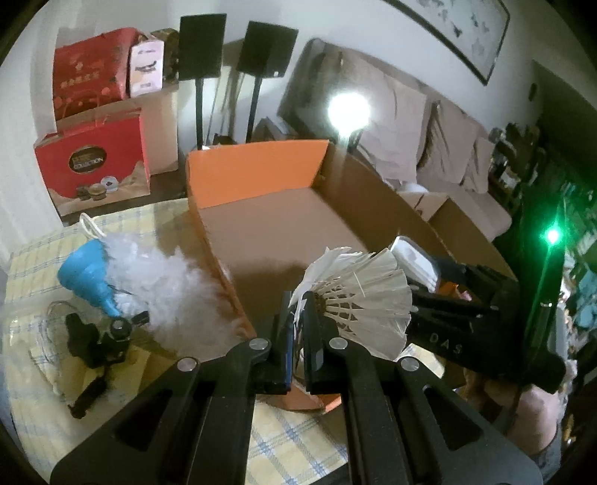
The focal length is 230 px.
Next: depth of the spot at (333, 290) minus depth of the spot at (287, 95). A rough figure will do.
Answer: -80 cm.
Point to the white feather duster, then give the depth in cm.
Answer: (168, 295), 16 cm
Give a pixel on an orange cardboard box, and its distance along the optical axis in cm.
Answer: (258, 175), 33 cm
